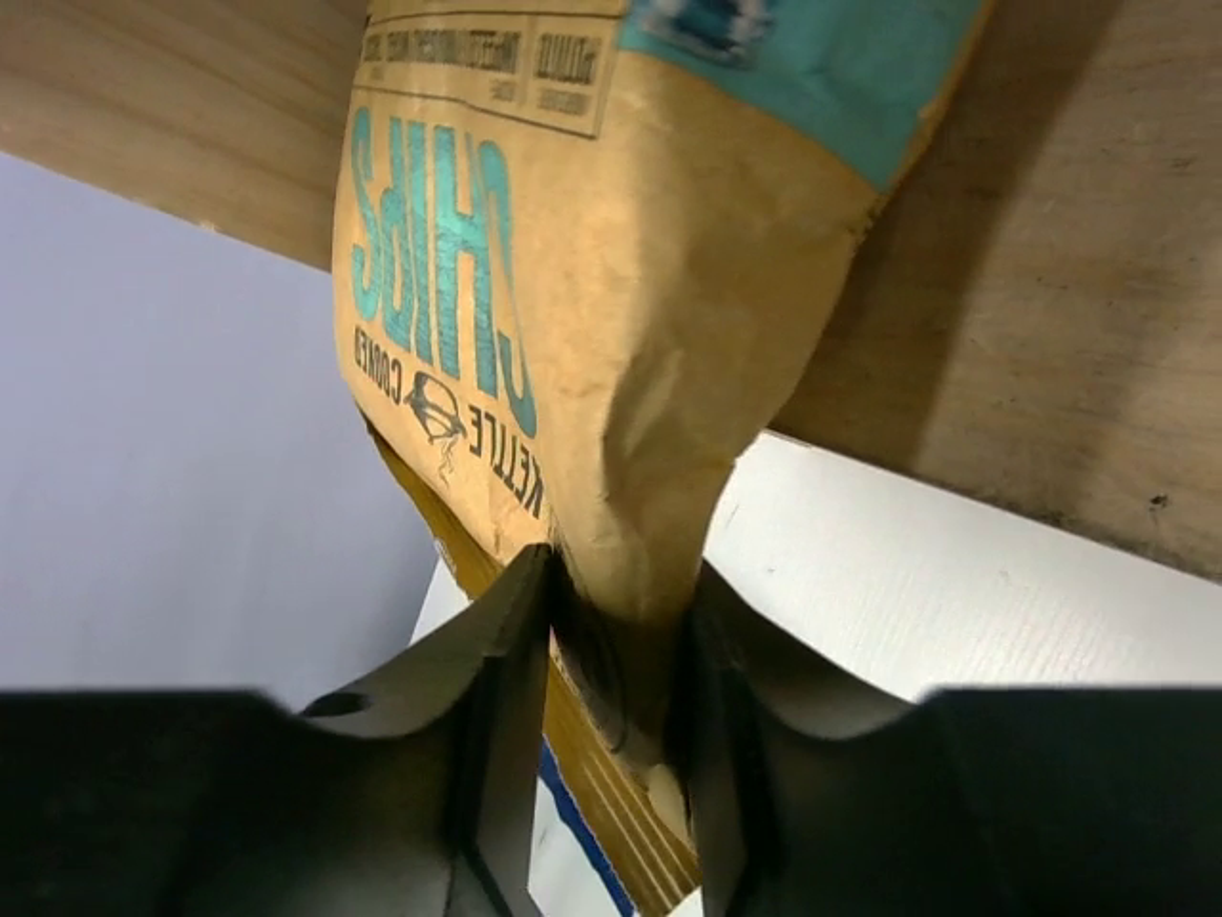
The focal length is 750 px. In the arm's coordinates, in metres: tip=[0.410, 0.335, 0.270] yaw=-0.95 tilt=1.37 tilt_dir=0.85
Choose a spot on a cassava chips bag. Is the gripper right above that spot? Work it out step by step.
Cassava chips bag: pixel (608, 201)
Where the gripper would land: (1082, 668)
Error right in the image ≈ 0.051 m, ignoring height (the point only appears left of the landing spot because of the viewpoint)
Error up in the image ≈ 0.031 m
Image right, in the arm's axes = (cos(yaw), sin(yaw)) = (cos(-0.95), sin(-0.95)) = (0.582, -0.813)
Image up, in the arm's axes = (-sin(yaw), cos(yaw)) = (0.813, 0.582)
Move = error right · image right + error up · image up = 0.051 · (0.582, -0.813) + 0.031 · (0.813, 0.582) = (0.055, -0.023) m
Goal = tip + move = (0.410, 0.335) + (0.055, -0.023) = (0.465, 0.312) m
Distance to move = √(0.055² + (-0.023)²) = 0.060 m
Lined up (within 0.02 m)? 0.060 ≥ 0.02, so no
